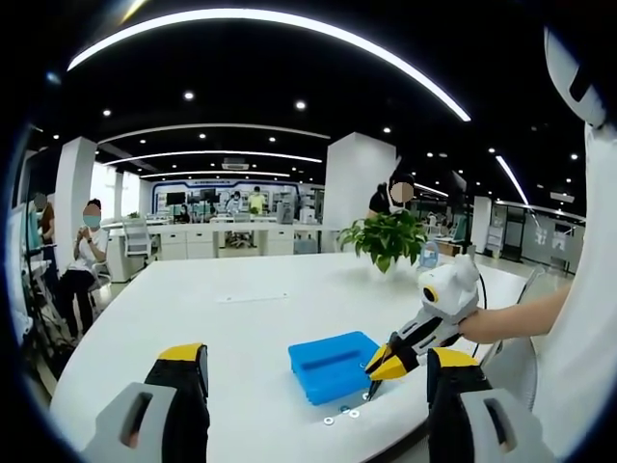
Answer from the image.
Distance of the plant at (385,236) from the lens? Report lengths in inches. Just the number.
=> 31
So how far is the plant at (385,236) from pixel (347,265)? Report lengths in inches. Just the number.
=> 15
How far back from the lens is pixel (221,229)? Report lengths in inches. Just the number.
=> 100
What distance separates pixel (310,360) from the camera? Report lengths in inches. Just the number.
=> 15
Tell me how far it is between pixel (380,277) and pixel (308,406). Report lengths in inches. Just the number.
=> 30
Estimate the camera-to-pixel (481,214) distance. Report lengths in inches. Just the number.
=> 193
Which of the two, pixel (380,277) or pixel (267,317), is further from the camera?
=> pixel (380,277)
